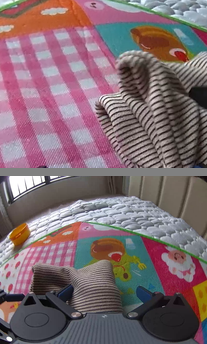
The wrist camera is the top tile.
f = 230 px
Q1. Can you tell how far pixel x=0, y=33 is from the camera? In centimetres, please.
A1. About 26.4 cm.

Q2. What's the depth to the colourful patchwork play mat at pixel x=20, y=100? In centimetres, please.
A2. The colourful patchwork play mat at pixel x=20, y=100 sits about 19.6 cm away.

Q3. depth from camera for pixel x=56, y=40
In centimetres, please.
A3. 27.6 cm.

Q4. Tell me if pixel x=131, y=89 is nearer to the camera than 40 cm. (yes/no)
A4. yes

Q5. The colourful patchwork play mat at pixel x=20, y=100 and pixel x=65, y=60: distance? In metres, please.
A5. It's about 0.078 m.

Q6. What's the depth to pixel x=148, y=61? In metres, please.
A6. It's 0.154 m away.

